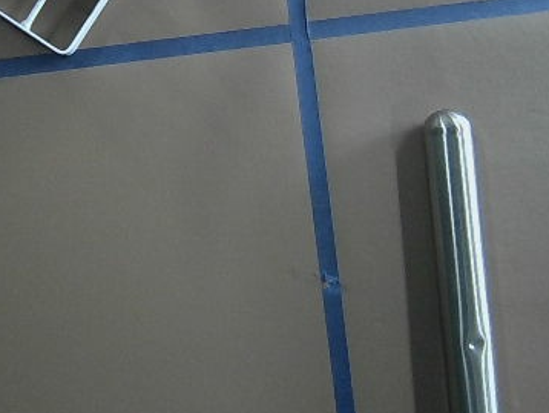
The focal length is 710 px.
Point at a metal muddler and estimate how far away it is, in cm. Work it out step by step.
Position in the image: (471, 361)
Edges: (442, 300), (488, 296)
Size in the image = sqrt((488 - 442)^2 + (300 - 296)^2) = 46 px
Real size ≈ 2.2 cm
Distance = focal length * real size / size in the image = 710 * 2.2 / 46 = 34.0 cm
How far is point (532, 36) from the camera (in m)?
0.377
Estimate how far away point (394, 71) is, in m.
0.375
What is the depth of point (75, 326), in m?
0.373
